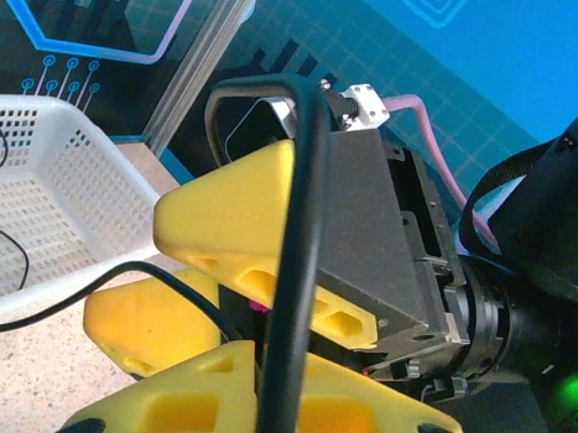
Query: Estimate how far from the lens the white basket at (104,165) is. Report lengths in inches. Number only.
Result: 23.0
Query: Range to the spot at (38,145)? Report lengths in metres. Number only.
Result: 0.598
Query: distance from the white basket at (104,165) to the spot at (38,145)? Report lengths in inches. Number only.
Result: 3.9
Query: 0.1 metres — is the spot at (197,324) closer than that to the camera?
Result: no
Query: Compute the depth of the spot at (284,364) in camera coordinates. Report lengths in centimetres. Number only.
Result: 5.5
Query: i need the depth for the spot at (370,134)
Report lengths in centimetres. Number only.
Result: 13.6
